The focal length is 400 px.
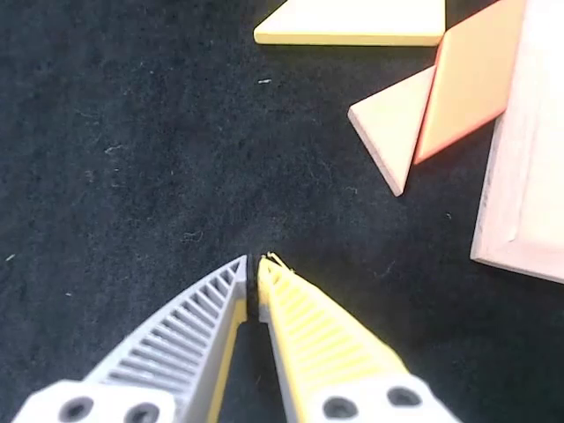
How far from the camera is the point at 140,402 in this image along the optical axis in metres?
0.070

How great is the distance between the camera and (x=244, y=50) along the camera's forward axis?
15.4 cm

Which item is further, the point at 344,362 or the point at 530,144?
the point at 530,144

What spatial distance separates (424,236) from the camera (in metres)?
0.141

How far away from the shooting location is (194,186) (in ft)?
0.485

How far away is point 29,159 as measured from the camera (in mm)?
154

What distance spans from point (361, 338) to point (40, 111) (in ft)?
0.473

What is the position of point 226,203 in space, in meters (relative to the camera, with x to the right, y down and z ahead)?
(-0.017, -0.001, 0.146)

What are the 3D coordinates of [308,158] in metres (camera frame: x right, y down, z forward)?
(0.013, -0.018, 0.147)

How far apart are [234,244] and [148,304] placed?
0.037 meters

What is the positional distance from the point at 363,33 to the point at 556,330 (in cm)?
12.5

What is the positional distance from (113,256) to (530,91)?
0.162m

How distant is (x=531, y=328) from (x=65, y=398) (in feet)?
0.459

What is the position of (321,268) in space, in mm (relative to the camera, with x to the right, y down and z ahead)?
(17, 22, 141)

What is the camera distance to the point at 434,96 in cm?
14.5

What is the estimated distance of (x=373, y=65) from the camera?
0.495 feet

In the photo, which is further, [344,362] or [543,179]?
[543,179]

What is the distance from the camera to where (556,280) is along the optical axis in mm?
136

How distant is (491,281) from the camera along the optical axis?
138mm

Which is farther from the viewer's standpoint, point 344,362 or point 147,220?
point 147,220

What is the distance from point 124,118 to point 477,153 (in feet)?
0.429
